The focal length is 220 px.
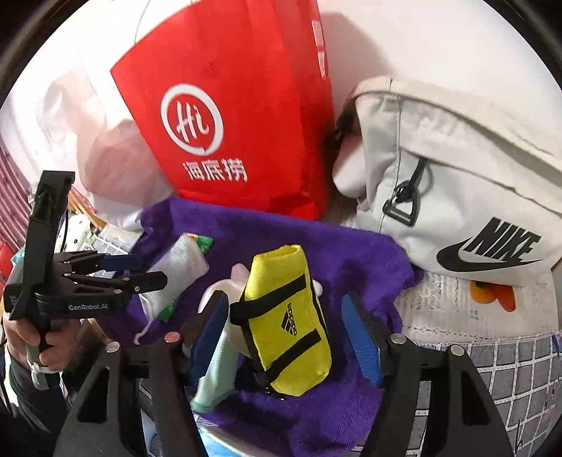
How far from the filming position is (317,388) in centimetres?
15.0

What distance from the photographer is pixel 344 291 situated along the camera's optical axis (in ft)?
0.651

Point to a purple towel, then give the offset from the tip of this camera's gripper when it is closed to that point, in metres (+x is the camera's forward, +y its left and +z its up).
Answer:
(274, 225), offset (0.114, 0.014, 0.052)

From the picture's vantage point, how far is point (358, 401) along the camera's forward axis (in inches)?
4.84

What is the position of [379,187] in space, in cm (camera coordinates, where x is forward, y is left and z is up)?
(18.8, -8.8, 4.9)

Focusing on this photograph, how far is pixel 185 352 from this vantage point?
2.66 inches

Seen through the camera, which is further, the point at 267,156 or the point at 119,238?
the point at 119,238

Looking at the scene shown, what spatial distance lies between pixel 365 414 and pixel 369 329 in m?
0.099

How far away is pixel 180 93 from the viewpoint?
0.513 feet

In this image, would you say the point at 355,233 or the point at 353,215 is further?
the point at 353,215

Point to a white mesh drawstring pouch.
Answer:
(183, 267)

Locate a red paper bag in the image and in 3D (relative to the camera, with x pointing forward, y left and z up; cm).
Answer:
[228, 123], at (17.4, 5.2, 10.6)

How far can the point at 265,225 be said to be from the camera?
0.813 ft

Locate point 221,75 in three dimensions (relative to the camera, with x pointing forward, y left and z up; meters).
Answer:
(0.136, 0.053, 0.135)

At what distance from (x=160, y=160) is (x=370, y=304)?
31.4 centimetres

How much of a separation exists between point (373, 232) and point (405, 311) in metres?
0.087

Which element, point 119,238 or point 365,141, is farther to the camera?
point 119,238

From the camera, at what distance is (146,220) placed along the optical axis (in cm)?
28.6

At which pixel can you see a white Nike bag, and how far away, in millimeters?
(457, 183), 128 millimeters

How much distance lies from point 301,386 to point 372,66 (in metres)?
0.327

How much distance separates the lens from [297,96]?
0.144 metres
